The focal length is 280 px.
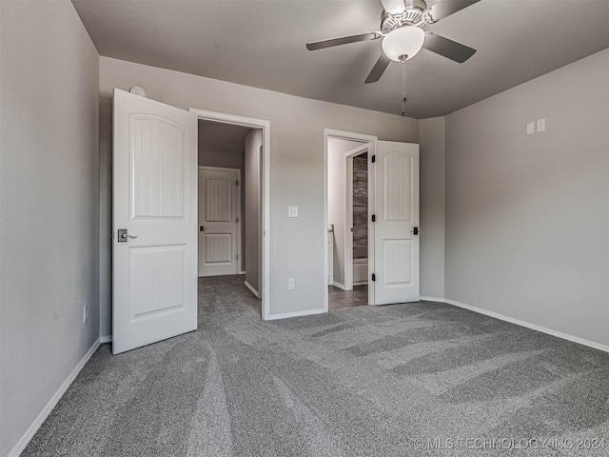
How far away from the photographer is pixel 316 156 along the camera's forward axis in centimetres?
325

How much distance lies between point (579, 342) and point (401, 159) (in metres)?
2.47

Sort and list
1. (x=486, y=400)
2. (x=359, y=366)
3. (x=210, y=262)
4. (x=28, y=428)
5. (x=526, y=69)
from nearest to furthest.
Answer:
1. (x=28, y=428)
2. (x=486, y=400)
3. (x=359, y=366)
4. (x=526, y=69)
5. (x=210, y=262)

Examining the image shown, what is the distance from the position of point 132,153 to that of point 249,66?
4.13 feet

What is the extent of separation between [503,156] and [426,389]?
259 centimetres

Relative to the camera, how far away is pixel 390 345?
2381mm

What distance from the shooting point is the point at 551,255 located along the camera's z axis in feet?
8.65

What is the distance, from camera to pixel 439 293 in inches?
149

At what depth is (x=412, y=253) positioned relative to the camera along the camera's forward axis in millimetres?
3701

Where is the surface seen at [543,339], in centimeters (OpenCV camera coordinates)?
(211, 98, 251)

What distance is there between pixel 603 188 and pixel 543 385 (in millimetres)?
1672

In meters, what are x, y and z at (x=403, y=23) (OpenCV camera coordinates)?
(0.61, -1.26, 1.75)

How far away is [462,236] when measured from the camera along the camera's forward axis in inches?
138

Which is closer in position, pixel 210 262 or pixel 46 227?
pixel 46 227

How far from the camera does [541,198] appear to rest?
271 centimetres

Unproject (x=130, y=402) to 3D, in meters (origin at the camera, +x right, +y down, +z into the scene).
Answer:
(-0.96, 0.96, 1.57)

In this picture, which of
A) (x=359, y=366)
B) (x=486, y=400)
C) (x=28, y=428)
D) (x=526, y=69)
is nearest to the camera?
(x=28, y=428)

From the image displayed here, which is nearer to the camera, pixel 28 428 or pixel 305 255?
pixel 28 428

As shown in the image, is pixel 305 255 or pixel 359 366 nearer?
pixel 359 366

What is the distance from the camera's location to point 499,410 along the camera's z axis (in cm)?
152

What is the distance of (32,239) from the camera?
1360mm

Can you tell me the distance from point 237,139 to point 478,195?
3713 millimetres

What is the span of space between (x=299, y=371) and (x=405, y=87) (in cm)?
283
